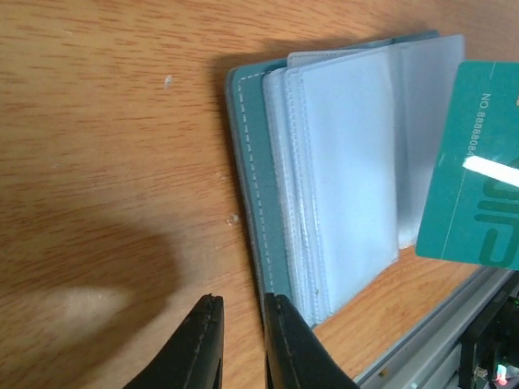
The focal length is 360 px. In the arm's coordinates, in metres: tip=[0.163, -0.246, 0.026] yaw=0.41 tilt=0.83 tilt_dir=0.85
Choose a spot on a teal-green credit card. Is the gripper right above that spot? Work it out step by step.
Teal-green credit card: pixel (481, 215)
Going straight down, the gripper lands at: (200, 292)
Gap right in the picture ≈ 0.108 m
Gap up in the picture ≈ 0.016 m
Picture right, in the arm's axes = (cos(yaw), sin(yaw)) = (cos(0.41), sin(0.41)) = (0.917, 0.399)
Picture up, in the arm's axes = (-sin(yaw), cos(yaw)) = (-0.399, 0.917)
Move = gap right × picture right + gap up × picture up = 0.108 × (0.917, 0.399) + 0.016 × (-0.399, 0.917) = (0.093, 0.058) m
Target = tip + move = (0.163, -0.246) + (0.093, 0.058) = (0.256, -0.188) m
Length of the move = √(0.093² + 0.058²) = 0.110 m
Lined up (within 0.02 m)? 0.110 ≥ 0.02, so no
